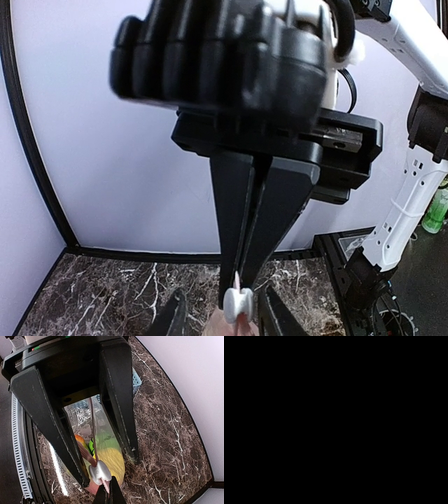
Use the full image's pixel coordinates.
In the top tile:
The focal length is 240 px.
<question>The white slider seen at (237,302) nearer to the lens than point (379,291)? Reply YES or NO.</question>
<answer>YES.</answer>
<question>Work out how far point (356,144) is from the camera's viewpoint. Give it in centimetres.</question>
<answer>Approximately 9.4 centimetres.</answer>
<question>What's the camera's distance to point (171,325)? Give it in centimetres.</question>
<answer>6.3 centimetres or so.</answer>
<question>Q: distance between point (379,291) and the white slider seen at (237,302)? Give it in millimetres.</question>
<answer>The distance is about 361 millimetres.</answer>
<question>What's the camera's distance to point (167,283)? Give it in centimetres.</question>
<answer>Depth: 49.2 centimetres.</answer>
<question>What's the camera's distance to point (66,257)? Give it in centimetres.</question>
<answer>Roughly 55.7 centimetres from the viewpoint.</answer>
